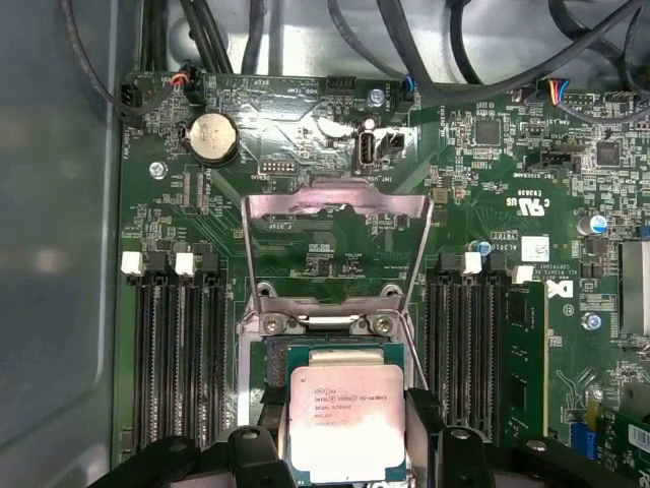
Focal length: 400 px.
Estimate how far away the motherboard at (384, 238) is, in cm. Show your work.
Actual size: about 15.1 cm
Opposite edges: (381, 438), (388, 81)
Size in pixels = sqrt((388 - 381)^2 + (438 - 81)^2) = 357 px
Depth = focal length * actual size / size in pixels = 400 * 15.1 / 357 = 16.9 cm
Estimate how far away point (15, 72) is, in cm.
11.3
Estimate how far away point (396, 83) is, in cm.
18.2
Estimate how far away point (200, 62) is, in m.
0.19
